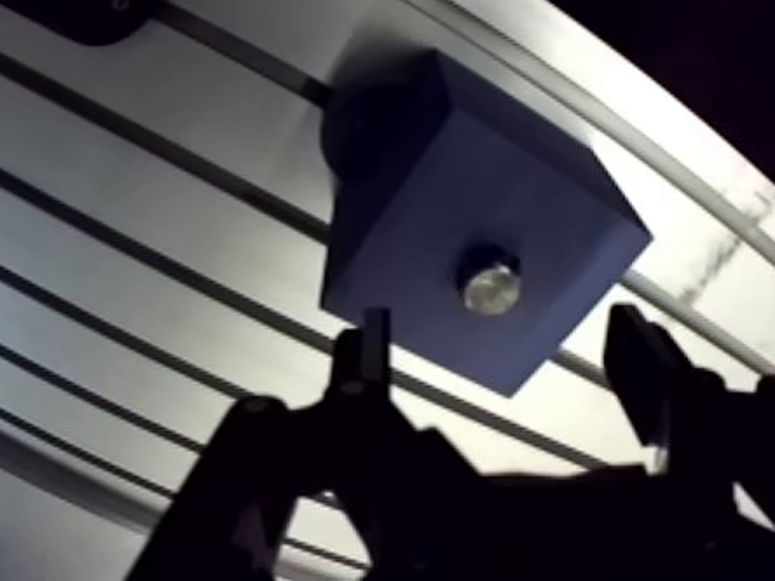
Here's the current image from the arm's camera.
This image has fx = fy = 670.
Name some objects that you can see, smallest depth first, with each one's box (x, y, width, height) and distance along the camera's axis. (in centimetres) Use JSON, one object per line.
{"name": "blue box", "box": [321, 52, 330, 342], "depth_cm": 17.9}
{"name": "silver metal knob", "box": [457, 246, 65, 70], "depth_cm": 18.9}

